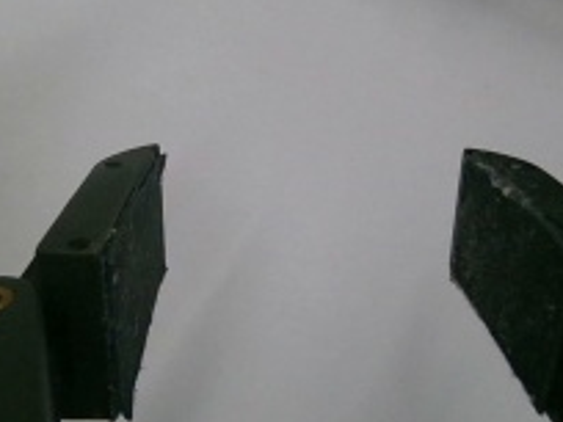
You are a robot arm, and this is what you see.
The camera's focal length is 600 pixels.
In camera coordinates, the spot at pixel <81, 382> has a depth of 3.0 inches.
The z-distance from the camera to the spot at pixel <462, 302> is 7.7 inches.
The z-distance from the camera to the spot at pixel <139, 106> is 7.6 inches.
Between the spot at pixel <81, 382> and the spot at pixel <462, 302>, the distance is 5.8 inches.
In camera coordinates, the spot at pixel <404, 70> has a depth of 9.3 inches.
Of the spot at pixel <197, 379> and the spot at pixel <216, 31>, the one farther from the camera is the spot at pixel <216, 31>.
